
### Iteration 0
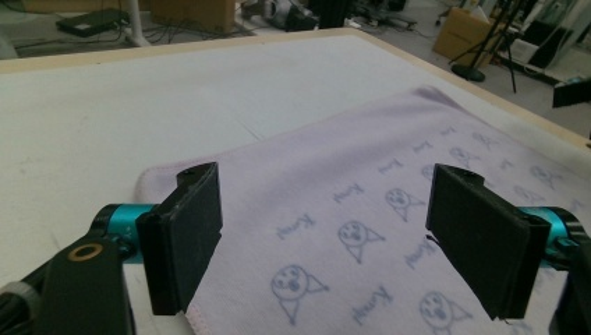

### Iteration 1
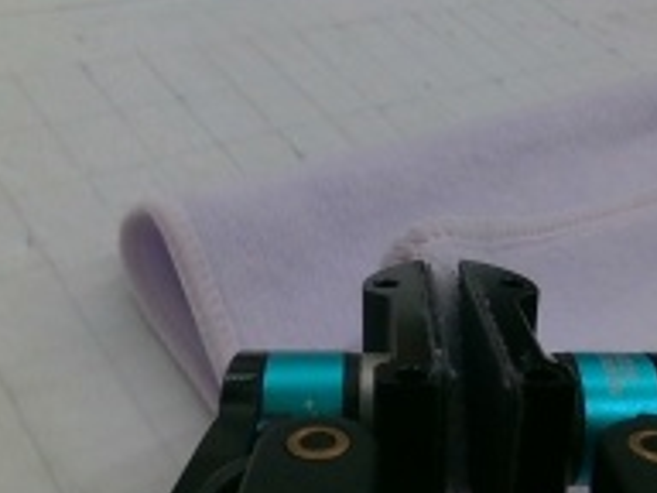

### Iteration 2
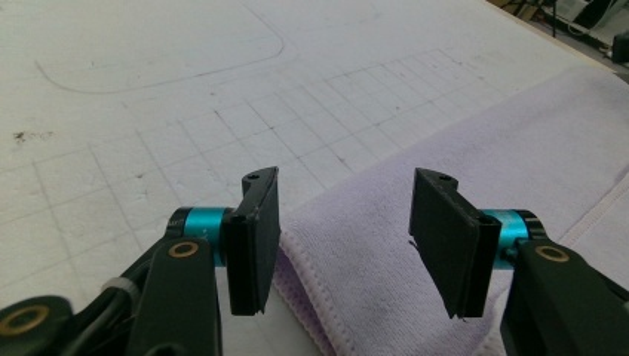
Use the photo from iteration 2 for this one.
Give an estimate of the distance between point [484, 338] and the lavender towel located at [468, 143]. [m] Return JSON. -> {"answer_m": 0.132}
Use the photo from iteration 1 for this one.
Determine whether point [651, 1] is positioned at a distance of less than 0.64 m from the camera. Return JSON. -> {"answer": true}
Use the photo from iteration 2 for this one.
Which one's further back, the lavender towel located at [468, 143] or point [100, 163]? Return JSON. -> {"answer": "lavender towel located at [468, 143]"}
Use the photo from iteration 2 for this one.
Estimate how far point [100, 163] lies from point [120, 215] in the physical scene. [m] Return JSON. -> {"answer_m": 0.029}
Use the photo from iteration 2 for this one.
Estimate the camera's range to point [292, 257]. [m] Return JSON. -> {"answer_m": 0.097}
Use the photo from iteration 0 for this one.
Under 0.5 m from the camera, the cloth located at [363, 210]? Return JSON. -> {"answer": true}
